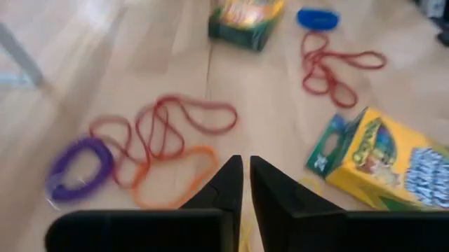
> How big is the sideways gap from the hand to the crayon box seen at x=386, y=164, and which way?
Right 4.3 in.
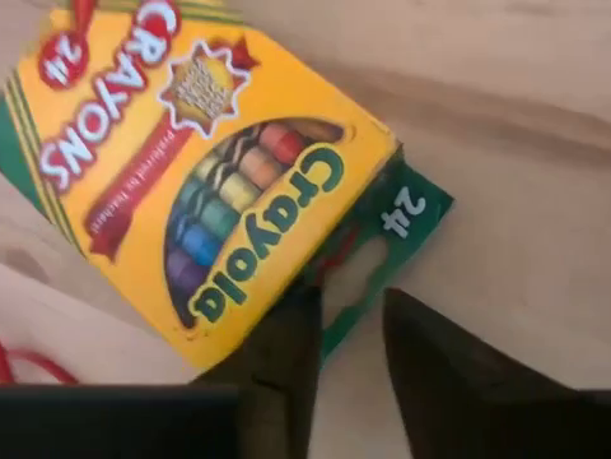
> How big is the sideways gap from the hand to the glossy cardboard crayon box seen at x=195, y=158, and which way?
Left 1.5 in.
